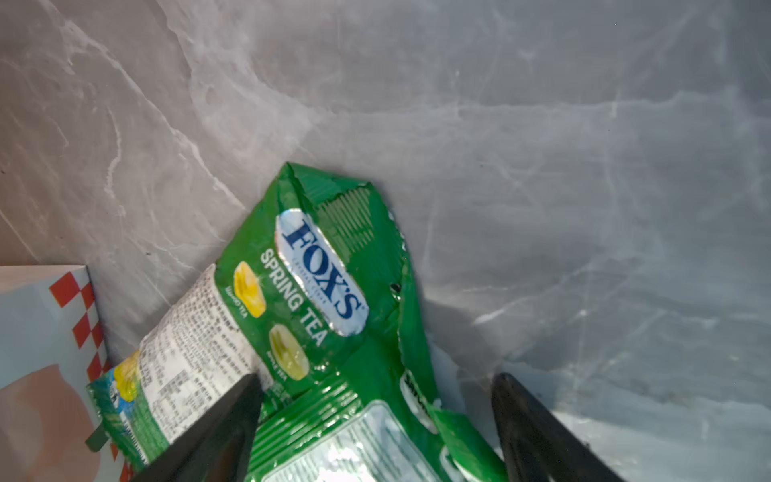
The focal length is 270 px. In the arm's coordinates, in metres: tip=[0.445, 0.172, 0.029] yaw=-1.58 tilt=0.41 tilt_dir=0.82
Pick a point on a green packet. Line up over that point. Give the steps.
Green packet: at (301, 312)
Where the gripper would land: (373, 388)
Gap right in the picture: about -0.021 m
Gap up in the picture: about 0.028 m
Picture right, in the arm's axes = (cos(yaw), sin(yaw)) = (cos(-1.58), sin(-1.58)) = (-0.009, -1.000)
Picture up, in the arm's axes = (-sin(yaw), cos(yaw)) = (1.000, -0.009)
Move = gap right * picture right + gap up * picture up = -0.021 * (-0.009, -1.000) + 0.028 * (1.000, -0.009) = (0.028, 0.021) m
Target = tip + move = (0.445, 0.172) + (0.028, 0.021) = (0.473, 0.193) m
Length of the move = sqrt(0.028^2 + 0.021^2) = 0.035 m
Lined up to begin with (within 0.02 m)? 0.035 >= 0.02, so no
